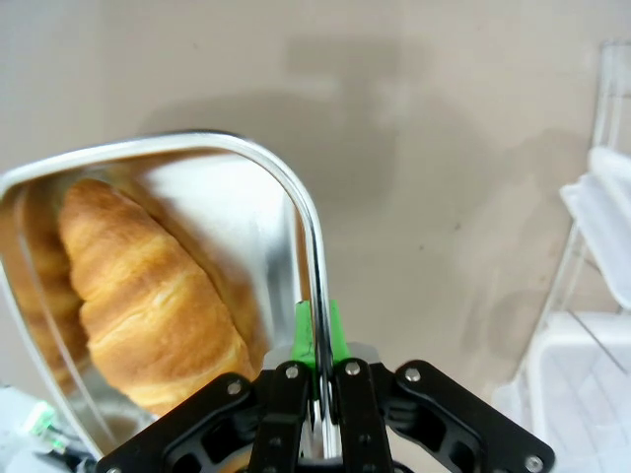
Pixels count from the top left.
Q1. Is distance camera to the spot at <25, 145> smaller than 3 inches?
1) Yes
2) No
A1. 2

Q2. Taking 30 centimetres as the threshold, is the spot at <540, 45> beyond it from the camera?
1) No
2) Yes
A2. 1

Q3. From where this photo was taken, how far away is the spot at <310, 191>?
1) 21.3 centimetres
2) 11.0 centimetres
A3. 1

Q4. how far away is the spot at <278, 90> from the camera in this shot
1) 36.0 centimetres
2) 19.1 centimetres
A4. 2

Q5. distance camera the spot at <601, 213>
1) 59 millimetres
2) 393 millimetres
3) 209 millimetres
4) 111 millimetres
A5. 4

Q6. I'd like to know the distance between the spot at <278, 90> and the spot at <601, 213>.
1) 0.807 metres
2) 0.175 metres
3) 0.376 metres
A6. 2

